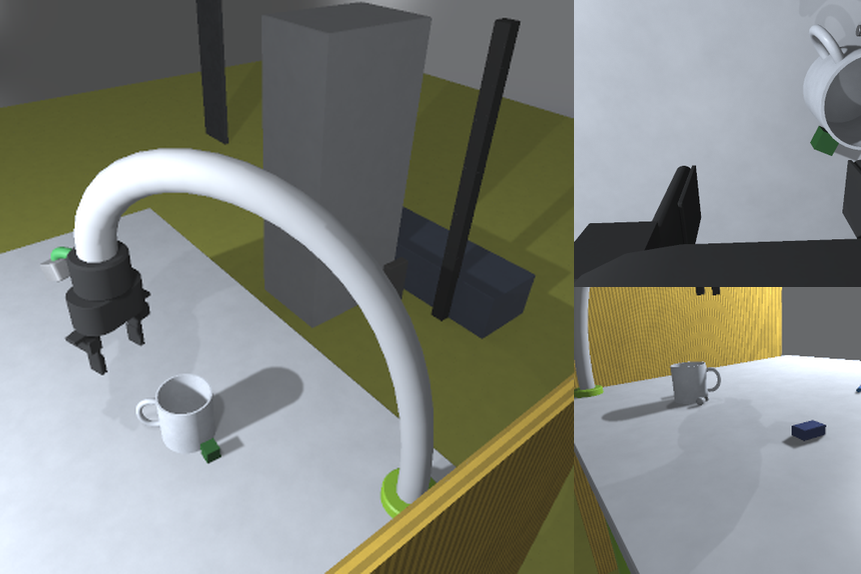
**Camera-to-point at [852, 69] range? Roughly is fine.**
34 cm.

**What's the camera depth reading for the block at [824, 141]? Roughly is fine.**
35 cm.

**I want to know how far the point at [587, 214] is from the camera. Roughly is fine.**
44 cm.

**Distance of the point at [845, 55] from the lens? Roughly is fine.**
27 cm.

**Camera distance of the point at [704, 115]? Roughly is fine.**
37 cm.

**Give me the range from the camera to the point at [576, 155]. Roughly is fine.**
41 cm.

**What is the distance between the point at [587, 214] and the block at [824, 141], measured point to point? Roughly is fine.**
34 cm.

